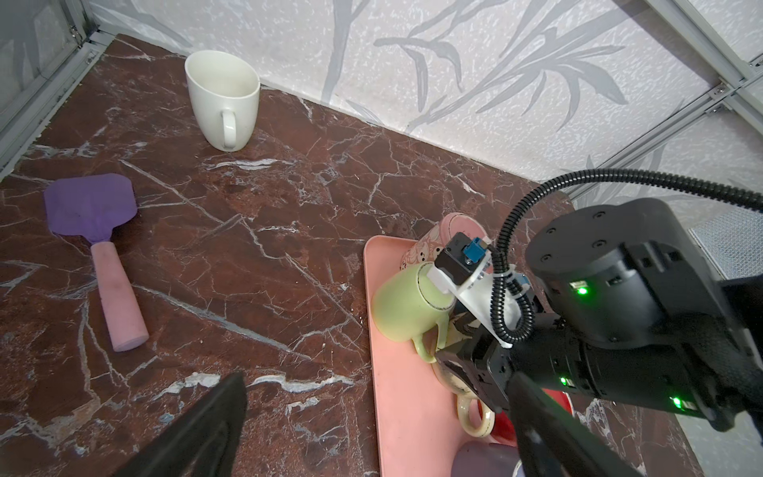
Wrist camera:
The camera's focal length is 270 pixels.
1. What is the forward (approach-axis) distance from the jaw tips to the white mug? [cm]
29.7 cm
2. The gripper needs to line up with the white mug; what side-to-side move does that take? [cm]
left by 18.4 cm
